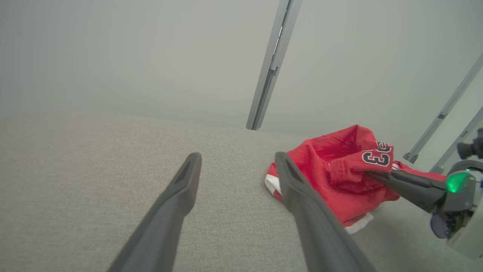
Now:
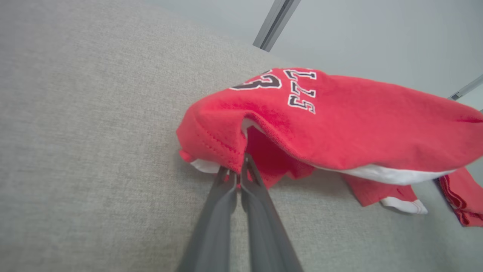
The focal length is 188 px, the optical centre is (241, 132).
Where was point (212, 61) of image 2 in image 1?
[216, 153]
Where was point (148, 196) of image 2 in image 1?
[193, 241]
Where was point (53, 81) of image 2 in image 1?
[135, 188]
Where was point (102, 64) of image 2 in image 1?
[156, 173]
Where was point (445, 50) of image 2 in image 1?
[408, 85]
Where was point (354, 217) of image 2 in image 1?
hidden
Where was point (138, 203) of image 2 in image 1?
[188, 245]
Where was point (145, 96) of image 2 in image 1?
hidden
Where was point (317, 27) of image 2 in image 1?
[294, 98]
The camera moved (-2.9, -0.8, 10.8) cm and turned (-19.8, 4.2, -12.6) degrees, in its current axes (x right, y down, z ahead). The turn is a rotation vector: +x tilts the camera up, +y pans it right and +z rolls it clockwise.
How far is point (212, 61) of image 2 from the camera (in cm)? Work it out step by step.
Same point in image 1: (216, 153)
Lens distortion: small
Corrected for the turn = (216, 153) rotated by (19.8, -4.2, 12.6) degrees = (204, 80)
Shift in y = 80 - 61 = 19 px
Pixels from centre = 80 - 132 = -52 px
Depth = (focal length × move down - pixels from centre × move ahead) / shift = (188 × (-0.8) - (-52) × 10.8) / 19 = (-150.4 - (-561.6)) / 19 = 411.2 / 19 = 21.6 cm
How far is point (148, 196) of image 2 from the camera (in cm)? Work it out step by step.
Same point in image 1: (193, 241)
Lens distortion: small
Corrected for the turn = (193, 241) rotated by (19.8, -4.2, 12.6) degrees = (170, 155)
Shift in y = 155 - 196 = -41 px
Pixels from centre = 155 - 132 = 23 px
Depth = (focal length × move down - pixels from centre × move ahead) / shift = (188 × (-0.8) - 23 × 10.8) / (-41) = (-150.4 - 248.4) / (-41) = -398.8 / (-41) = 9.7 cm
